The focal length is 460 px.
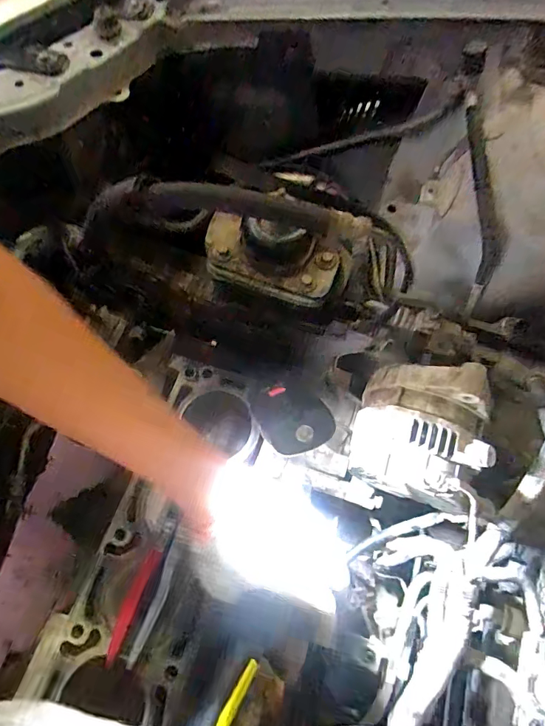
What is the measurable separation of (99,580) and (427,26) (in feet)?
2.183

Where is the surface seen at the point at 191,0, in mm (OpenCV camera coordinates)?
(-90, -403, 507)

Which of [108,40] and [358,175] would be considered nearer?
[108,40]

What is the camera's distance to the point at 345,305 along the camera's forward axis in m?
0.591

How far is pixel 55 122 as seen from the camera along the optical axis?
0.458m

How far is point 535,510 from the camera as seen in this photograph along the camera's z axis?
1.903 feet

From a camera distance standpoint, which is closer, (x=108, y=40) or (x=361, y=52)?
(x=108, y=40)

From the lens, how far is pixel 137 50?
0.489 m

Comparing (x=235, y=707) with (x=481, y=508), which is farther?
(x=481, y=508)

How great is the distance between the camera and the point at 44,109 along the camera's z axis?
0.455 meters

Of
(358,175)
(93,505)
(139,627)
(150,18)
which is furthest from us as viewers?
(93,505)

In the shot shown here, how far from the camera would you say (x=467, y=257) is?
0.489 m

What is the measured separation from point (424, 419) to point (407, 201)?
0.278 meters

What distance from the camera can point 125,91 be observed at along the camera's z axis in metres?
0.496

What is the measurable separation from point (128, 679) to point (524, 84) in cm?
69.0

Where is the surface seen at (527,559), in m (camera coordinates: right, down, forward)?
(0.291, 0.224, 0.520)

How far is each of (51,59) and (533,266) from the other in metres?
0.534

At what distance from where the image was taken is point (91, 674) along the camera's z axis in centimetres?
42.7

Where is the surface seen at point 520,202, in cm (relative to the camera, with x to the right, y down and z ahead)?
(22.2, -14.4, 41.0)

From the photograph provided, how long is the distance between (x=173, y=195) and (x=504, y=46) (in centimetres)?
41.4

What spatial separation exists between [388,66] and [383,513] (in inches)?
23.15

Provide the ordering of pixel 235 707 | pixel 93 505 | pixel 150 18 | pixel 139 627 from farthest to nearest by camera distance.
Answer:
1. pixel 93 505
2. pixel 150 18
3. pixel 139 627
4. pixel 235 707

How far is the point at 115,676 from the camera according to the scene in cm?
42.6
